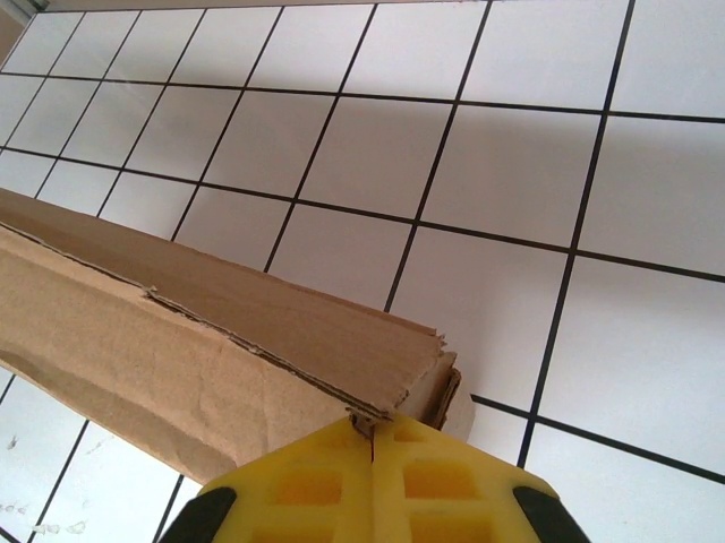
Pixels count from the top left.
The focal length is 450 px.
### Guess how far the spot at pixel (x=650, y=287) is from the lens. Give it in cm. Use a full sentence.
From the lens, the spot at pixel (x=650, y=287) is about 24.6 cm away.

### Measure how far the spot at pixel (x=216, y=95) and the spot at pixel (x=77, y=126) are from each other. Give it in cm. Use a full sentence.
The vector from the spot at pixel (x=216, y=95) to the spot at pixel (x=77, y=126) has a length of 17.7 cm.

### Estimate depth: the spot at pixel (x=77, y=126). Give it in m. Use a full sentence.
The depth of the spot at pixel (x=77, y=126) is 0.473 m.

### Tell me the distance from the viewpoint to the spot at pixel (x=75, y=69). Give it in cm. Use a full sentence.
In camera coordinates, the spot at pixel (x=75, y=69) has a depth of 51.2 cm.

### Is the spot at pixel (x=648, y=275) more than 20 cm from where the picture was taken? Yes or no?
Yes.

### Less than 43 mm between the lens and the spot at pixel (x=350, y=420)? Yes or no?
No.

